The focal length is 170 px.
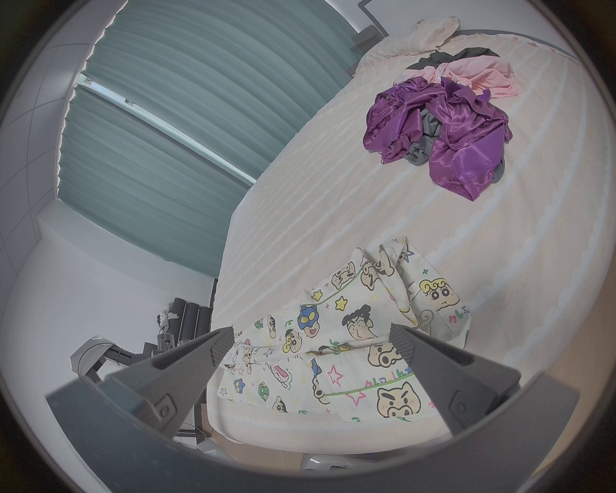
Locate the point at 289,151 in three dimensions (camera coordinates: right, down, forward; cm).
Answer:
(-11.4, -59.8, 94.9)

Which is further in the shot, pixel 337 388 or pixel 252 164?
pixel 252 164

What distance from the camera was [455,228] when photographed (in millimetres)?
175

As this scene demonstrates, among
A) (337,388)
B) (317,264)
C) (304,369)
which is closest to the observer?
(337,388)

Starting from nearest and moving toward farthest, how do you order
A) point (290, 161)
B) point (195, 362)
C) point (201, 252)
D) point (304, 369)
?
point (195, 362), point (304, 369), point (290, 161), point (201, 252)

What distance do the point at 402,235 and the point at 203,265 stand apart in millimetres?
2547

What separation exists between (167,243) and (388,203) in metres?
2.44

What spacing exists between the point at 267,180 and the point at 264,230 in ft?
1.68

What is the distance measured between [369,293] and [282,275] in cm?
25.6

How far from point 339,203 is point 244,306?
0.42m

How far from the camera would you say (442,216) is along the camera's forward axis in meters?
0.19

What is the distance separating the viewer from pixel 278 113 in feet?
3.98

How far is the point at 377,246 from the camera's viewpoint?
256 mm

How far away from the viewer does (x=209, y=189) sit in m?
1.52

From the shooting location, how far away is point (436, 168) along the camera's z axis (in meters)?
0.20

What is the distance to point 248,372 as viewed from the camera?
31.7 cm

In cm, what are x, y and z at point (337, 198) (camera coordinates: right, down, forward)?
(7.2, -11.7, 38.7)

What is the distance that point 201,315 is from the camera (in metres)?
1.80

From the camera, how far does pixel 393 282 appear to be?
0.18 m

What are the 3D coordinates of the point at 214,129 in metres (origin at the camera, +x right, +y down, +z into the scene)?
(-0.823, -1.043, 1.154)

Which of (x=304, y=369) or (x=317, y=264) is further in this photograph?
(x=317, y=264)

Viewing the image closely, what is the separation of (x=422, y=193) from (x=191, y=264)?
8.545 ft

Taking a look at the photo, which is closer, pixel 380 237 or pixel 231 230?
pixel 380 237
